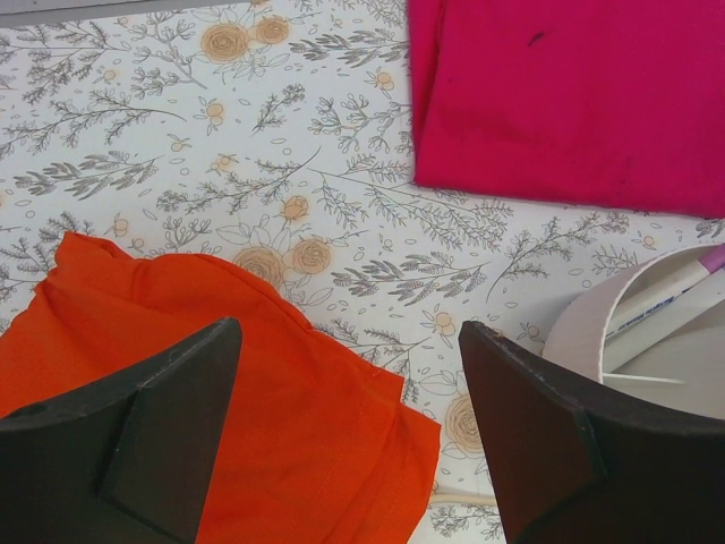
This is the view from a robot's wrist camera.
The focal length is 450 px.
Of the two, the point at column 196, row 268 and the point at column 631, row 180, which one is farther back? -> point at column 631, row 180
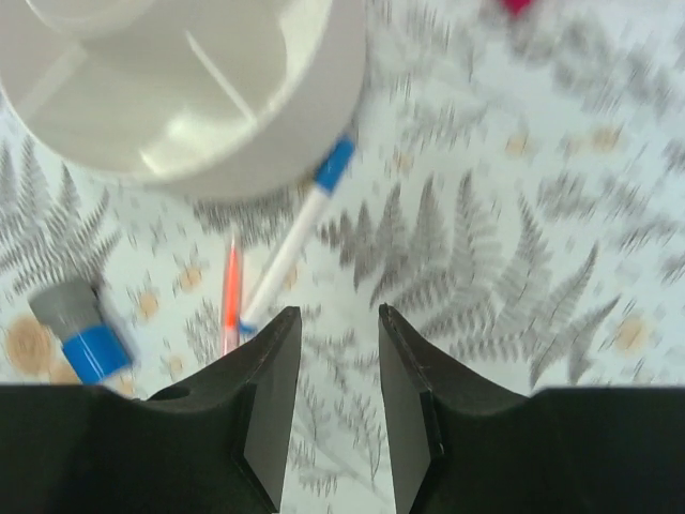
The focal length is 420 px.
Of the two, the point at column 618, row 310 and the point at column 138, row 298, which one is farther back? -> point at column 138, row 298
